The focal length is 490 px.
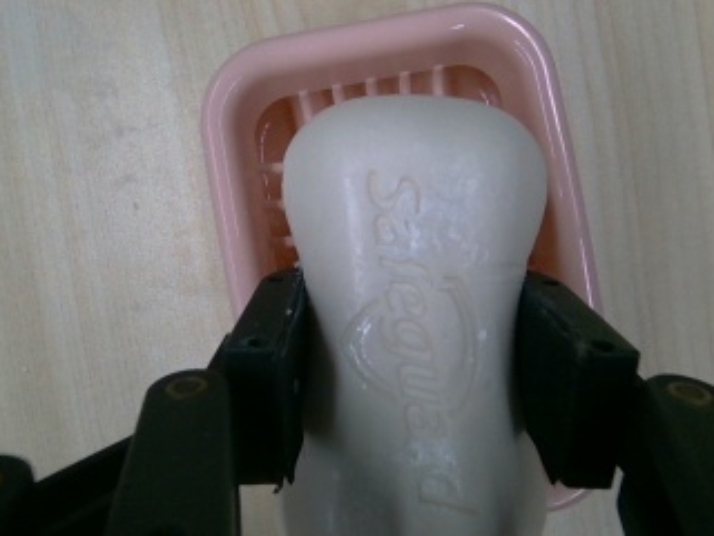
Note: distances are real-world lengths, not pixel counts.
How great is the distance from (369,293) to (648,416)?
4.1 centimetres

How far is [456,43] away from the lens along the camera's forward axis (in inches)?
4.49

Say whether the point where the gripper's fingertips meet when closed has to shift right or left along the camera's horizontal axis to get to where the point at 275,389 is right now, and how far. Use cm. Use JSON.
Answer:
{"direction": "left", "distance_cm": 2.1}

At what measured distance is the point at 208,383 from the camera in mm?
67

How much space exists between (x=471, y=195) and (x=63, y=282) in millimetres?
127

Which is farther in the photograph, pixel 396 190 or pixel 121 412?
pixel 121 412

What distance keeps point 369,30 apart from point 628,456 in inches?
3.81

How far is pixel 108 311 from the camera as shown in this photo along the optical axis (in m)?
0.144

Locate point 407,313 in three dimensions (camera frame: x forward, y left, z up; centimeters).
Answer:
(7.2, -0.7, -0.7)

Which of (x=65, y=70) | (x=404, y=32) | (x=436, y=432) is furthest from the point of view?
(x=65, y=70)

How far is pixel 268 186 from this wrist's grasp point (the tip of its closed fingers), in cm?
4.2

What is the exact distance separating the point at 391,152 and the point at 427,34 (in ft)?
0.177

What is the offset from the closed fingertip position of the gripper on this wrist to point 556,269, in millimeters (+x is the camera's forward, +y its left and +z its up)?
(6, -40, 6)

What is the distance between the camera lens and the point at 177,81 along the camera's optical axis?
14.3cm

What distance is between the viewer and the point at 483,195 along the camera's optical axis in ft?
0.242

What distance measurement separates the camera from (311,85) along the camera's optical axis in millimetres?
115

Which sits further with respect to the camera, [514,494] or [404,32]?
[404,32]

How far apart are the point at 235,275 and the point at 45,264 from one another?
73 millimetres

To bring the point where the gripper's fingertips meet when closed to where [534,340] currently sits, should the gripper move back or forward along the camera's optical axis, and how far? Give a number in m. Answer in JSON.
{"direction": "back", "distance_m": 0.034}

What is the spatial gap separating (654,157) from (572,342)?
0.105 m

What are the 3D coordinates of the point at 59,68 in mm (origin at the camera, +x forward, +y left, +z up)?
(143, 88, 59)

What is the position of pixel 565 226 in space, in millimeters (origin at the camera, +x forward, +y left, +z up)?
(115, -50, 10)

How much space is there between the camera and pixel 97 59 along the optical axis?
5.62 inches

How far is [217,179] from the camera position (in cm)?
11.1

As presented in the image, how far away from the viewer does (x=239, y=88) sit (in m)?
0.109

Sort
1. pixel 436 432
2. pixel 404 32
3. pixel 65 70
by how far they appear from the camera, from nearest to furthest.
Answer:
pixel 436 432 < pixel 404 32 < pixel 65 70

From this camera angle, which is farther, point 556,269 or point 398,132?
point 556,269
